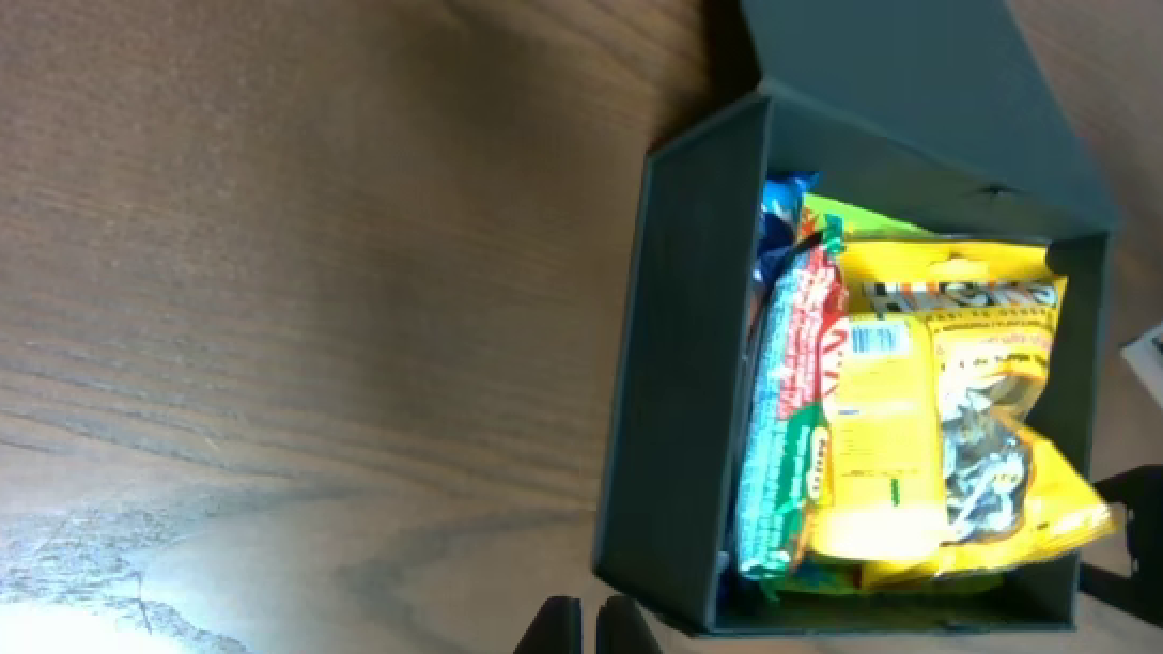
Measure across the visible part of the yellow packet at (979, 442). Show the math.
Physical size: about 14.3 cm
Edges: (965, 242), (989, 568)
Apparent size = sqrt((989 - 965)^2 + (568 - 242)^2) = 327 px
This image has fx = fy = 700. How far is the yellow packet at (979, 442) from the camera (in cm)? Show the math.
Depth = focal length * physical size / apparent size = 700 * 14.3 / 327 = 30.6 cm
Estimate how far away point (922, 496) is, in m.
0.271
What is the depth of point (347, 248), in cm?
25.2
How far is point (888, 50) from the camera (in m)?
0.278
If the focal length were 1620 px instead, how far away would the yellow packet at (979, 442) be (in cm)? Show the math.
Depth = focal length * physical size / apparent size = 1620 * 14.3 / 327 = 70.8 cm
